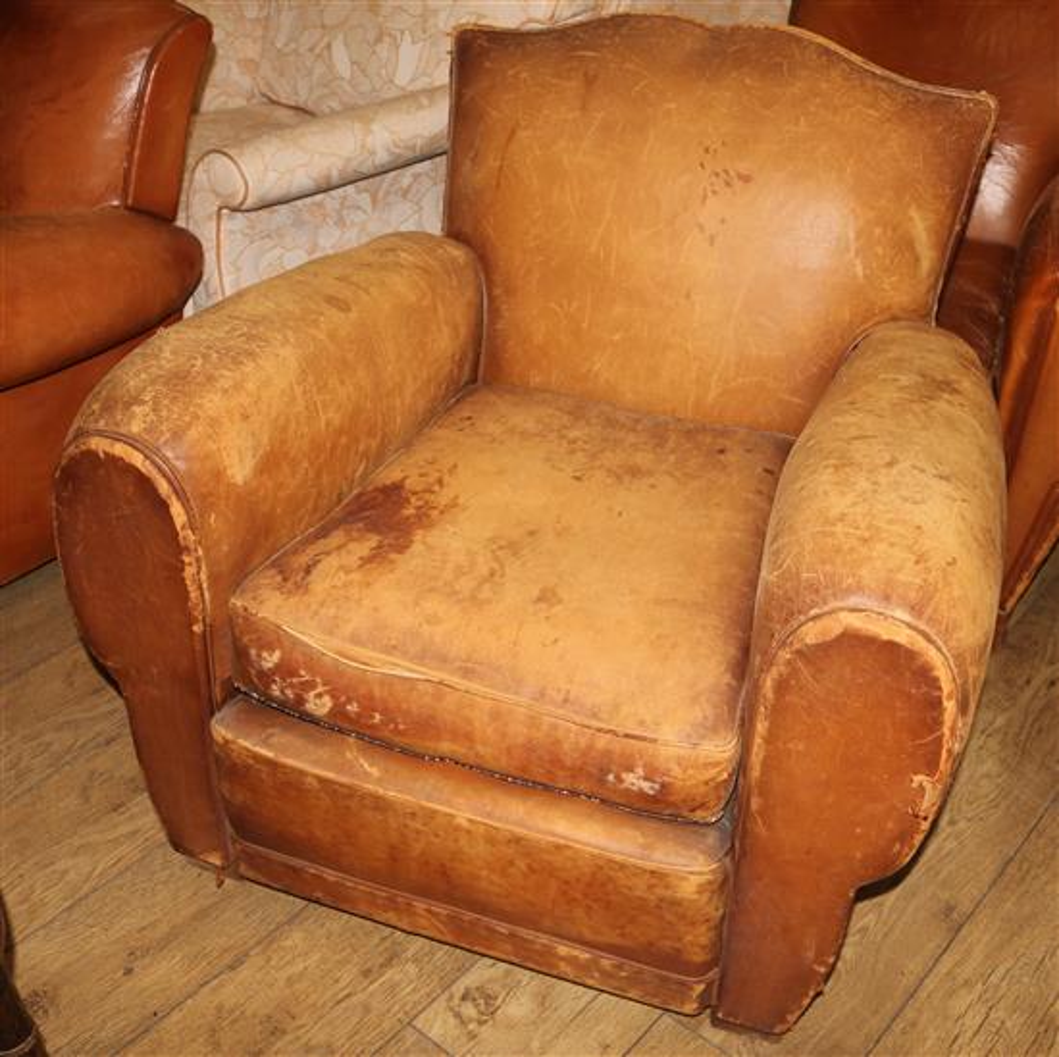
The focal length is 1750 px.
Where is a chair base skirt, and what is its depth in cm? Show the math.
Position in the image: (476, 857)
Endpoints: (218, 773), (719, 938)
Apparent size = √((719 − 218)² + (938 − 773)²) = 527 px
Actual size ≈ 50.3 cm
Depth = focal length × actual size ÷ apparent size = 1750 × 50.3 ÷ 527 = 167.0 cm
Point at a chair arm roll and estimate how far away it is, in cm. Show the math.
Position in the image: (272, 407)
Endpoints: (64, 561), (476, 264)
Apparent size = √((476 − 64)² + (561 − 264)²) = 508 px
Actual size ≈ 49.9 cm
Depth = focal length × actual size ÷ apparent size = 1750 × 49.9 ÷ 508 = 171.9 cm
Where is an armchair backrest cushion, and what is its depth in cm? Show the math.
Position in the image: (699, 208)
Endpoints: (449, 205), (961, 212)
Apparent size = √((961 − 449)² + (212 − 205)²) = 512 px
Actual size ≈ 56.2 cm
Depth = focal length × actual size ÷ apparent size = 1750 × 56.2 ÷ 512 = 192.1 cm
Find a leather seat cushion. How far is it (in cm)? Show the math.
Position in the image: (532, 599)
Endpoints: (235, 622), (755, 580)
Apparent size = √((755 − 235)² + (622 − 580)²) = 522 px
Actual size ≈ 49.3 cm
Depth = focal length × actual size ÷ apparent size = 1750 × 49.3 ÷ 522 = 165.3 cm
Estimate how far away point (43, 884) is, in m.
1.88
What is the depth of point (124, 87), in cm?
205.3
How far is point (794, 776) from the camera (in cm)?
150.1
